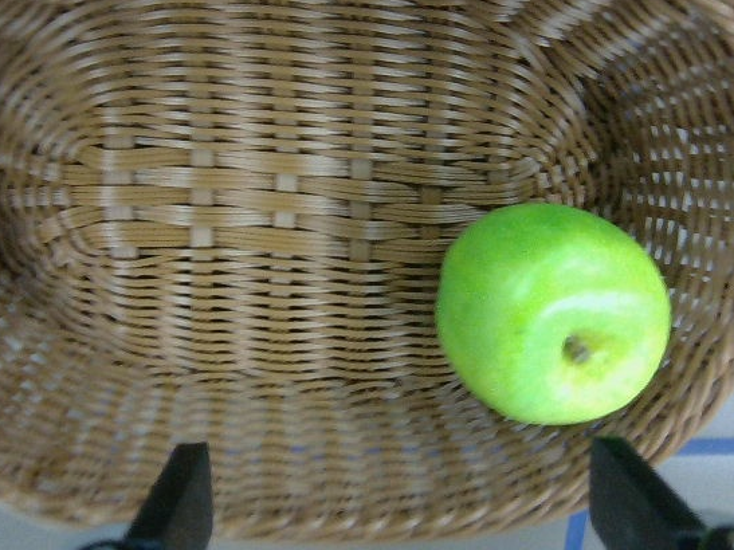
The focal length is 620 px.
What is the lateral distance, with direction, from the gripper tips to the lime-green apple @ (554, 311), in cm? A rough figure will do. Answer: About 6 centimeters right, I think.
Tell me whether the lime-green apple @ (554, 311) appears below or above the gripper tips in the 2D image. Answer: The lime-green apple @ (554, 311) appears above the gripper tips in the 2D image.
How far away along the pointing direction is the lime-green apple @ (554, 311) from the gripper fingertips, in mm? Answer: I'd say 53 millimeters.
